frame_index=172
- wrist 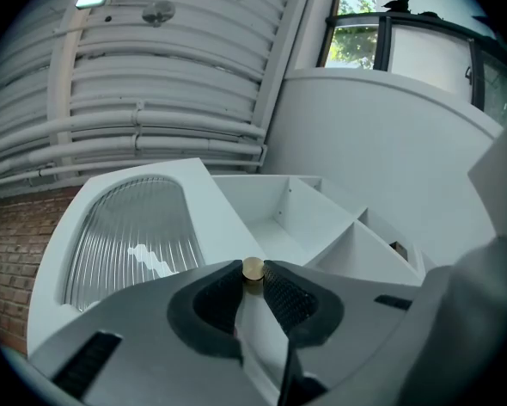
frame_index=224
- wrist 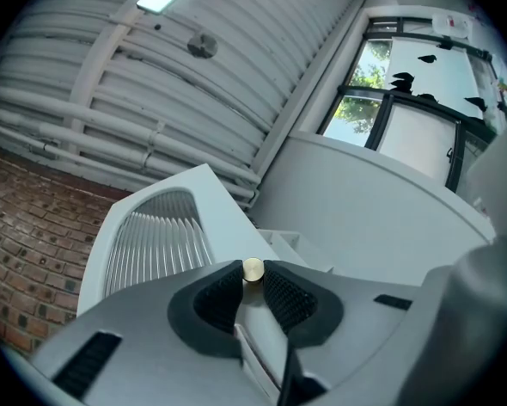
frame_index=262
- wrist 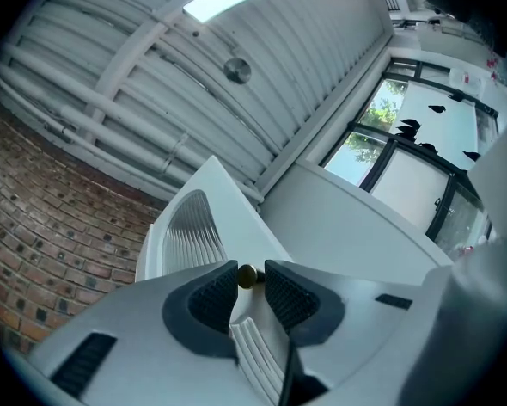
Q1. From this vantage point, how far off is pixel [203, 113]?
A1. Around 99.0 centimetres.

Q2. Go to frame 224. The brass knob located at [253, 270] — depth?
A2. Around 10.7 centimetres.

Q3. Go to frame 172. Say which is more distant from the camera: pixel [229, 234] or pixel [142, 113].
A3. Pixel [142, 113].

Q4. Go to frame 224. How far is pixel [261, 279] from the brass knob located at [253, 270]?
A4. Around 1.0 centimetres.

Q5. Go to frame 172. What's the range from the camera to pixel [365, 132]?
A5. Around 57.2 centimetres.

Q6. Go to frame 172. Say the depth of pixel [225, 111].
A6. Around 109.2 centimetres.

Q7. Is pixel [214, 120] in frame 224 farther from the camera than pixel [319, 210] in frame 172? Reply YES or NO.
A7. YES.

